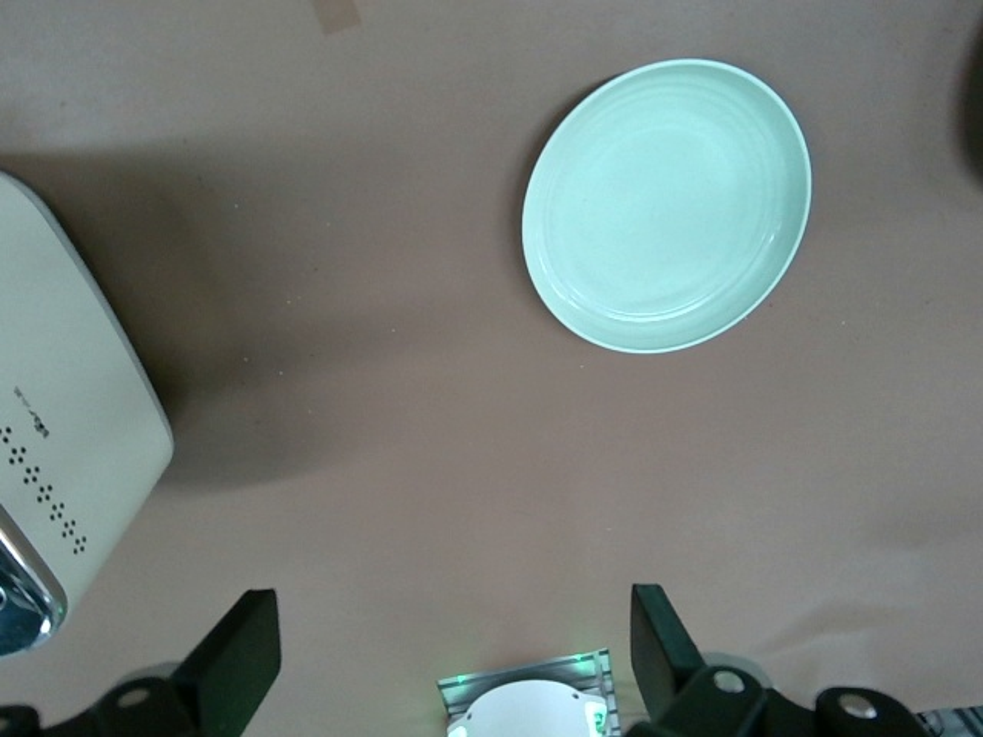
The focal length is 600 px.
jaw tips to the pale green plate located at (667, 203) forward along the approach axis (mm): 264
TCP lateral offset to the cream toaster located at (60, 446) (mm; positive means right): -240
the cream toaster located at (60, 446) approach depth from the gripper tips (mm): 174
Up/down (gripper camera) from the gripper axis to the pale green plate located at (667, 203): up
